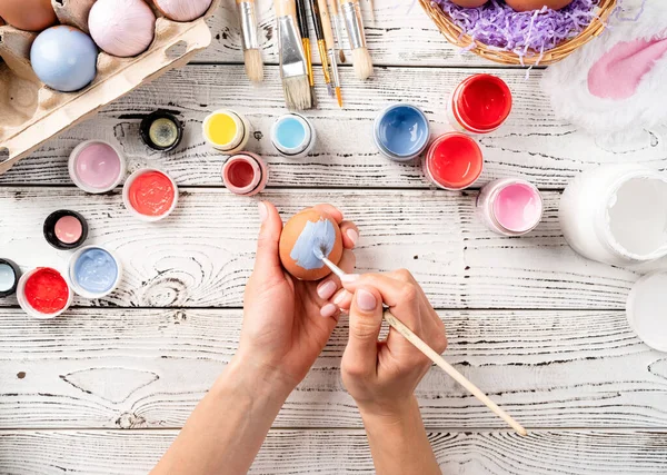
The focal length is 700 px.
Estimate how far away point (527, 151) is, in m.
0.541
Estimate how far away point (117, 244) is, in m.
0.541
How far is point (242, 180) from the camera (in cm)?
53.1
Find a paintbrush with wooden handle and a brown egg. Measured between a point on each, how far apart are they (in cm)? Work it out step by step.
Paintbrush with wooden handle: pixel (431, 355), depth ≈ 39.7 cm
Brown egg: pixel (308, 241), depth ≈ 46.8 cm
Offset across the image ≈ 9.6 cm
Depth offset = 46.8 − 39.7 = 7.1 cm
Straight-line distance = √(offset across the image² + depth offset²) = √(9.6² + 7.1²) = 11.9 cm
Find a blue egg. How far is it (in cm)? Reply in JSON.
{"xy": [65, 58], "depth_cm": 46.5}
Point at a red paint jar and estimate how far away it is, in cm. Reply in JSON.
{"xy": [479, 105], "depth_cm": 52.2}
